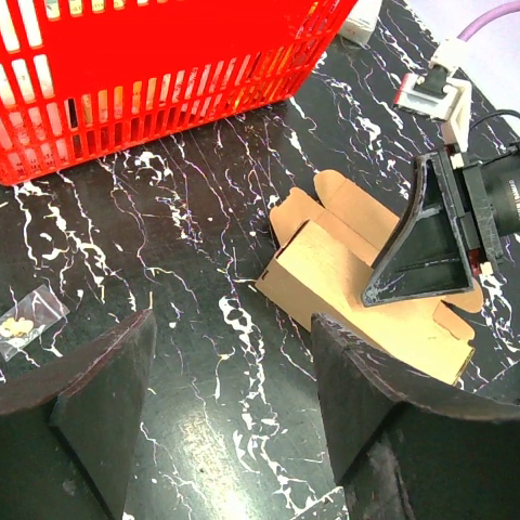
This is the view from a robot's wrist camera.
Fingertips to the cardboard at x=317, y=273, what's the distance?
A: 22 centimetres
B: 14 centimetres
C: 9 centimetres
A
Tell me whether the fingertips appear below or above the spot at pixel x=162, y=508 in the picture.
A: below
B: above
B
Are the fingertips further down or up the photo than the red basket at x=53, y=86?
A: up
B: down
B
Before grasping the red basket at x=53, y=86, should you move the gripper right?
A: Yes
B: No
B
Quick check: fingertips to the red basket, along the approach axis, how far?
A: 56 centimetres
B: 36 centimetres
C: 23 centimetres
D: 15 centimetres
C
